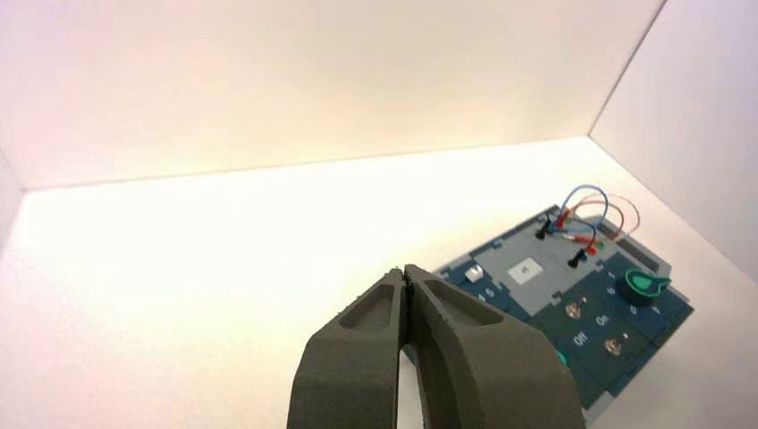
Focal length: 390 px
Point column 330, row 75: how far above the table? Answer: Its height is 168 millimeters.
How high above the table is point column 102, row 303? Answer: Its height is 0 millimeters.
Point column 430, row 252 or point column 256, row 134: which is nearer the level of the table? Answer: It's point column 430, row 252.
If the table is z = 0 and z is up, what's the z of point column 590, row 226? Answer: It's 88 millimeters up.
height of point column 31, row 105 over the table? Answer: Its height is 140 millimeters.
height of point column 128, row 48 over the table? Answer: It's 213 millimeters up.
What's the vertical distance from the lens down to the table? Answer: It's 455 millimeters up.
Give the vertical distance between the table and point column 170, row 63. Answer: It's 192 millimeters up.
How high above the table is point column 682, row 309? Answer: It's 83 millimeters up.
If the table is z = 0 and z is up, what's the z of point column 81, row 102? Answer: It's 141 millimeters up.
